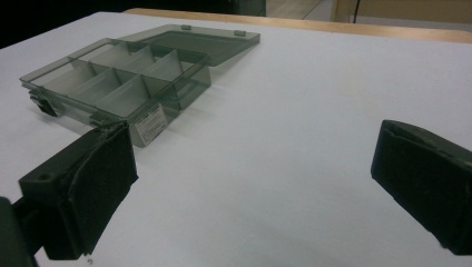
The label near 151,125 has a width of 3.4 cm.
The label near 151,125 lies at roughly 24.0 cm from the camera.
